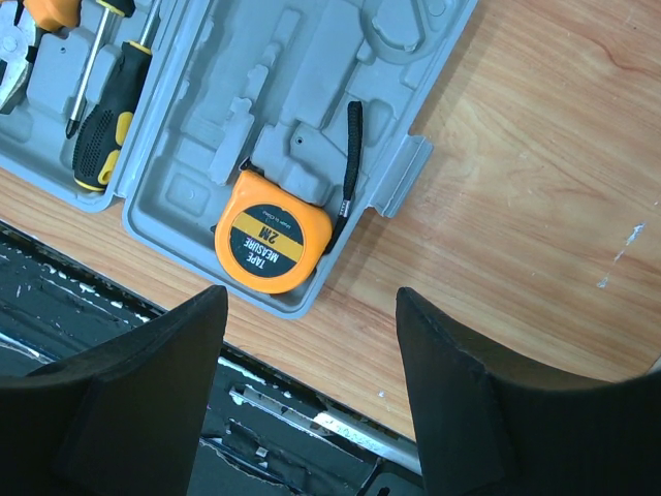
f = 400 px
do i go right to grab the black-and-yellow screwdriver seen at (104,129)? no
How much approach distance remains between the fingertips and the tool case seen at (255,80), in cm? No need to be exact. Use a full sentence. The forward offset of the tool case seen at (255,80) from the gripper's fingertips along the gripper's pointing direction is 12 cm.
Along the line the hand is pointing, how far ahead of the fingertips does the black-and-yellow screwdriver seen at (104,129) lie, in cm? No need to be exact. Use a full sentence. Looking down the gripper's axis, the fingertips are behind the black-and-yellow screwdriver seen at (104,129) by 10 cm.
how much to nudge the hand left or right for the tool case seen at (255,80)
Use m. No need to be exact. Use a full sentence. The arm's lateral step to align the jaws with the tool case seen at (255,80) is 0.03 m to the left.
